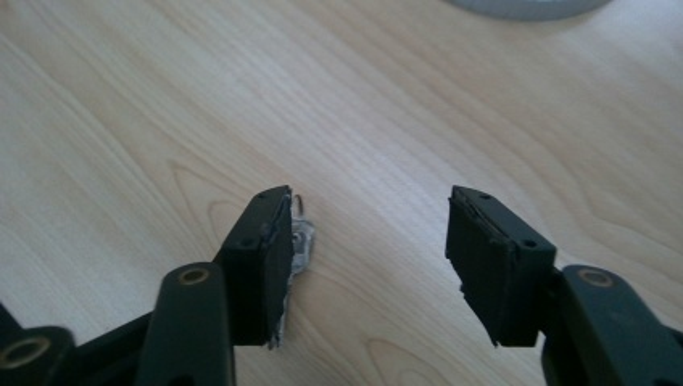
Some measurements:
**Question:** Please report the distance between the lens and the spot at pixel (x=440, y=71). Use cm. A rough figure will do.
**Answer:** That's 19 cm.

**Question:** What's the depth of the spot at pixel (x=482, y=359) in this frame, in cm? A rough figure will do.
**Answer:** It's about 16 cm away.

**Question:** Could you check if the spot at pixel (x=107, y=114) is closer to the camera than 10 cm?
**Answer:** No.

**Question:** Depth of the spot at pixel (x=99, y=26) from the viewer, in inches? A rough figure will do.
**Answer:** Looks like 8 in.

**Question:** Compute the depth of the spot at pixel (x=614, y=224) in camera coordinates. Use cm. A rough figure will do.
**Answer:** 17 cm.

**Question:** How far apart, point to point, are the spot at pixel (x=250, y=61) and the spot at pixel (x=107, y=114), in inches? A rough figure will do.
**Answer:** I'd say 3 in.

